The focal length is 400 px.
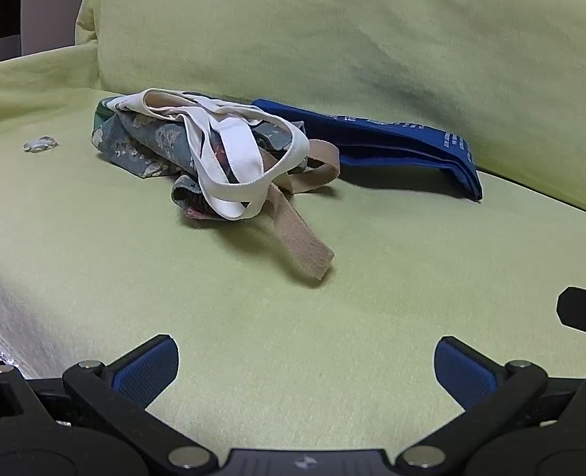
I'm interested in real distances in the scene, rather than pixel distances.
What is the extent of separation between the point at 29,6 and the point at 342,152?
1835mm

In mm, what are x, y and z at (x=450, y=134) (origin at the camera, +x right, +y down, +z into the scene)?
(231, -154, 547)

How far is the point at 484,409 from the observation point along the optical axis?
0.232ft

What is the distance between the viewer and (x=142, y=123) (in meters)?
0.431

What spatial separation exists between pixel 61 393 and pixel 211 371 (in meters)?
0.163

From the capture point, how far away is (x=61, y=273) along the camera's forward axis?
30.2 centimetres

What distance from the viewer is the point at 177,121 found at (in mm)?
397

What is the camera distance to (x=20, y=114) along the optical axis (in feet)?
2.399

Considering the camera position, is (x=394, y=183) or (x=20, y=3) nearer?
(x=394, y=183)

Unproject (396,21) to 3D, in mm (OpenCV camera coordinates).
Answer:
(163, -346, 558)

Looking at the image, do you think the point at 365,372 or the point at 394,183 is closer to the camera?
the point at 365,372

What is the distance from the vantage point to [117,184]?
0.452 metres

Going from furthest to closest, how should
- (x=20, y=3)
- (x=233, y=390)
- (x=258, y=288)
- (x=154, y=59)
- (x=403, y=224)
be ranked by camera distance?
(x=20, y=3), (x=154, y=59), (x=403, y=224), (x=258, y=288), (x=233, y=390)

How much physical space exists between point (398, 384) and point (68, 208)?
37.3cm

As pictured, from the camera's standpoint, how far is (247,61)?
67.8cm

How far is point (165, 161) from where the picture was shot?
466mm

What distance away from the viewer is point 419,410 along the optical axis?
0.715 ft

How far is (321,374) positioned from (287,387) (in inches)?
0.96

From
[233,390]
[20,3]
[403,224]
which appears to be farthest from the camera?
[20,3]

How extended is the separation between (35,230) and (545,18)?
2.373 feet

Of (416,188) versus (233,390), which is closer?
(233,390)

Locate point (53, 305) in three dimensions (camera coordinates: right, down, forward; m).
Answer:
(-0.191, 0.052, 0.276)

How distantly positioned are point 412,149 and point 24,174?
52.3cm
